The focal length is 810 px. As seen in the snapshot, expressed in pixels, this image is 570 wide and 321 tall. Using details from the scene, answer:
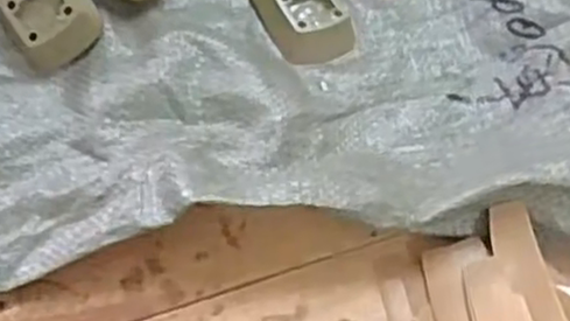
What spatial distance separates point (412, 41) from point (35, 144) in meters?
0.210

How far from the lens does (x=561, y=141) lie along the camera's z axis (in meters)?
0.397

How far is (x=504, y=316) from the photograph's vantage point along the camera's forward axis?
35.9 cm

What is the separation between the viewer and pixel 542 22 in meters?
0.444

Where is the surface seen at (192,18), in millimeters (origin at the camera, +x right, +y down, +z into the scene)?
(-50, -77, 436)

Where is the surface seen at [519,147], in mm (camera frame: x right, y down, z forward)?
(112, -6, 404)

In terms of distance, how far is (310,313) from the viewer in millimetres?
370

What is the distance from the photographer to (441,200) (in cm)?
37.5

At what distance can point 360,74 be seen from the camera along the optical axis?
43.7 cm

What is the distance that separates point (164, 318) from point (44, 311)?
2.12 inches

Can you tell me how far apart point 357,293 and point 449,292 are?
0.133ft

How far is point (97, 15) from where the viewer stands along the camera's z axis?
16.29 inches

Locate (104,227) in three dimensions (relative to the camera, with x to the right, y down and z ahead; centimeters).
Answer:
(-7.9, 2.9, 34.9)

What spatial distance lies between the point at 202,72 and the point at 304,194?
93 mm

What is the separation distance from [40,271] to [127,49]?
0.125 meters

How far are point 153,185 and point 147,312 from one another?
57 mm

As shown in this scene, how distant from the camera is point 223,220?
386 mm

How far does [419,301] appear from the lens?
1.223 feet
